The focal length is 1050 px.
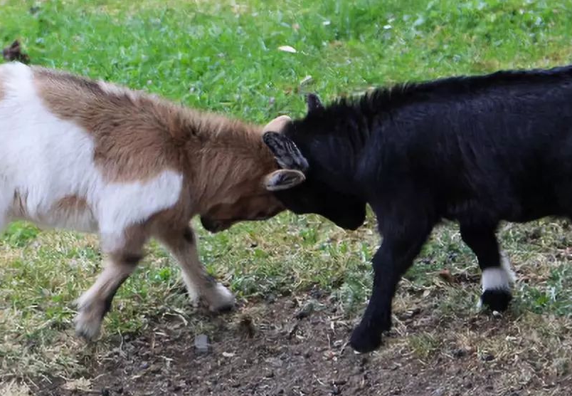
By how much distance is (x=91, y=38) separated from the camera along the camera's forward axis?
8716mm

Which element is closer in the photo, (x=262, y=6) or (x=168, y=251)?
(x=168, y=251)

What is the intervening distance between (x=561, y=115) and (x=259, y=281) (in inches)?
78.4

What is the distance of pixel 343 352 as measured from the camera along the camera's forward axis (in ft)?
16.7

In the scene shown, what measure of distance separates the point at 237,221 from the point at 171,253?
0.37m

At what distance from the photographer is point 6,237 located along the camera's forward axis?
6395 millimetres

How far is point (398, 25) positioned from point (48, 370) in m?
4.60

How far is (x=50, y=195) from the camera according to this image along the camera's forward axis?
4.92 metres

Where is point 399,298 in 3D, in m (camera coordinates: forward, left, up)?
(5.50, -0.59, -0.52)

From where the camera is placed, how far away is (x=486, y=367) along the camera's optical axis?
4816mm

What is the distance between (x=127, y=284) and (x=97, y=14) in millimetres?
4244

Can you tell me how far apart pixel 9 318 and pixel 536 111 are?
285 cm

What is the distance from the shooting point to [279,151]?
5.01 metres

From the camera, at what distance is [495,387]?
4.67 metres

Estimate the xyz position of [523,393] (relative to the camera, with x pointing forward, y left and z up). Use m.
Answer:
(4.59, -1.04, -0.85)

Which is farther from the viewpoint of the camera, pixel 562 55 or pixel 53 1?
pixel 53 1

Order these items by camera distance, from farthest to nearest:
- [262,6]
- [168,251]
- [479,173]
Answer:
1. [262,6]
2. [168,251]
3. [479,173]

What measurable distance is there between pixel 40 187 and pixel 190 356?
111 cm

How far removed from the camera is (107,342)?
17.3 feet

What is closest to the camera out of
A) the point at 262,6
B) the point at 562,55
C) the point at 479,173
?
the point at 479,173

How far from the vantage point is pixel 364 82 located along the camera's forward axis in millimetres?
7680

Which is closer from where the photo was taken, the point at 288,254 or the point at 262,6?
the point at 288,254

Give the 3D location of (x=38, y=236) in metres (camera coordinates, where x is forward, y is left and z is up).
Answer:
(6.38, 1.50, -0.23)
